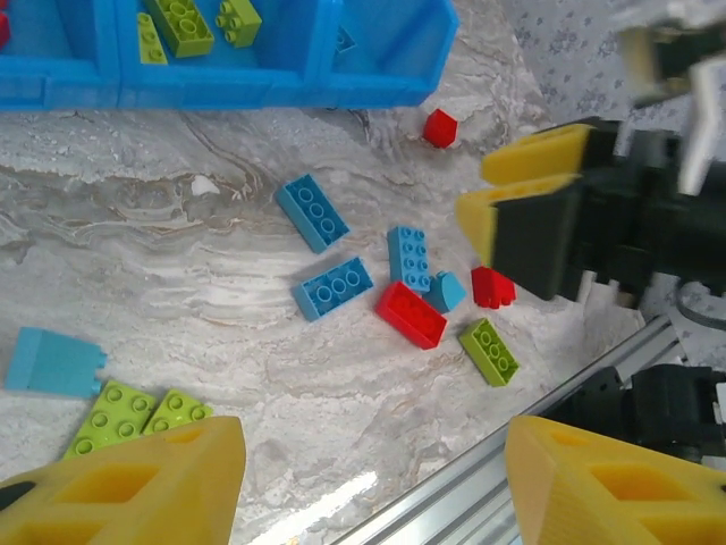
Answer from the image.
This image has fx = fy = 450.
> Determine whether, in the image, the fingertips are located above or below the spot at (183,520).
The fingertips appear above the spot at (183,520) in the image.
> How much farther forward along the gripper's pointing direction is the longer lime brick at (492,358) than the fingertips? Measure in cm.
Estimated 29.6 centimeters.
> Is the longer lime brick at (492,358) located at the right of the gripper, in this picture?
yes
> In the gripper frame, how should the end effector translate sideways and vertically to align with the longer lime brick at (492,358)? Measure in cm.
It's 11.9 centimeters right and 19.6 centimeters down in the gripper's frame.
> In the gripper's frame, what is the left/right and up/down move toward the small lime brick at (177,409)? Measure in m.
To center the small lime brick at (177,409) on the tool axis, the gripper moves 0.124 meters left and 0.128 meters down.
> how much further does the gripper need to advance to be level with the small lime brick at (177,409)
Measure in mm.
Still 146 millimeters.
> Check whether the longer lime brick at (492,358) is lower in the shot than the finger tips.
No.
